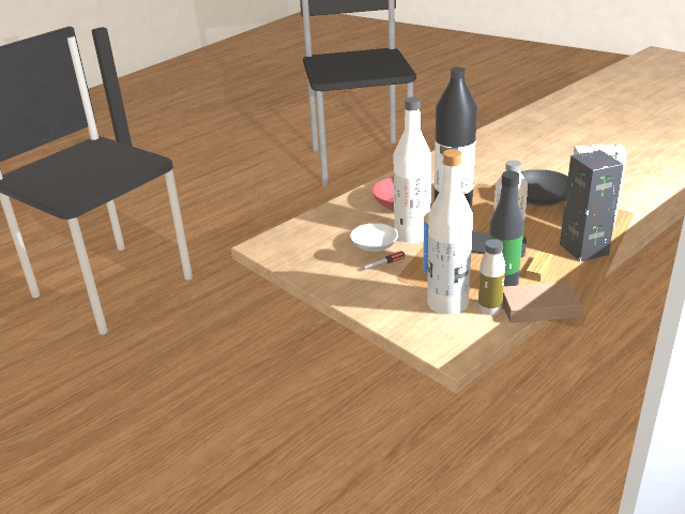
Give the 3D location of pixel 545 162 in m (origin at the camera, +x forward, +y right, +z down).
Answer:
(1.873, 0.509, -0.238)

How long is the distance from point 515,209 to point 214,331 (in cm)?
135.5

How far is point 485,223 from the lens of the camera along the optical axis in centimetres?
162.9

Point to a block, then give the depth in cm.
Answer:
(538, 266), 144.2 cm

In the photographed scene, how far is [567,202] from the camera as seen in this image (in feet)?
4.84

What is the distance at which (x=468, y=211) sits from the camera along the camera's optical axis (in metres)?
1.27

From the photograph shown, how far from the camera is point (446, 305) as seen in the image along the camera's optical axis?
134.6cm

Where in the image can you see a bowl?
(545,186)

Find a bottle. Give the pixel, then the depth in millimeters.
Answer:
(508, 226), 1331 millimeters

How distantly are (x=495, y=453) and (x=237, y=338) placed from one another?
2.942 feet

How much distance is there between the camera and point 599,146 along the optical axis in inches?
59.76

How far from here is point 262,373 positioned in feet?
7.35

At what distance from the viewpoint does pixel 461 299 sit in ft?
4.42

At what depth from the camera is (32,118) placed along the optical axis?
2.44 m

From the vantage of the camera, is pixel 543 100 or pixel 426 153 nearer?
pixel 426 153

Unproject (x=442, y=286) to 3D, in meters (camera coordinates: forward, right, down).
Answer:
(1.327, 0.178, 0.052)

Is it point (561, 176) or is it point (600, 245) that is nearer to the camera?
point (600, 245)

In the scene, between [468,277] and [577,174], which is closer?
[468,277]

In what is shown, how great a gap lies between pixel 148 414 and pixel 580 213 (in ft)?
4.34

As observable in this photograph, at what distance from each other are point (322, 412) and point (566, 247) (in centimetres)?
88.9
